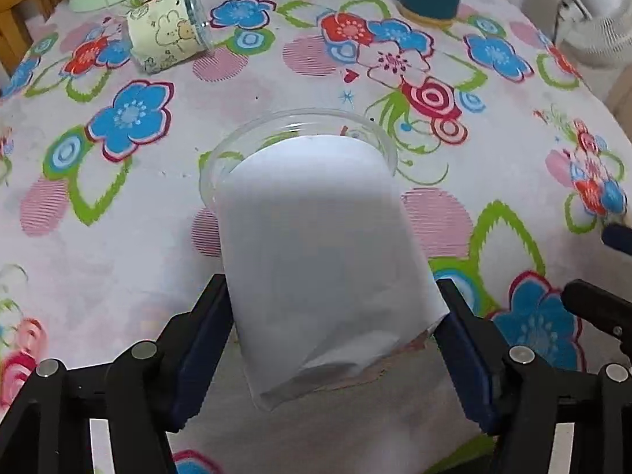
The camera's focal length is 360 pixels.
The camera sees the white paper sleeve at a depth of 9.8 cm.
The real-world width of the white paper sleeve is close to 6.1 cm.
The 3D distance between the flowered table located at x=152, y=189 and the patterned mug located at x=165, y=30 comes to 13.8 cm.
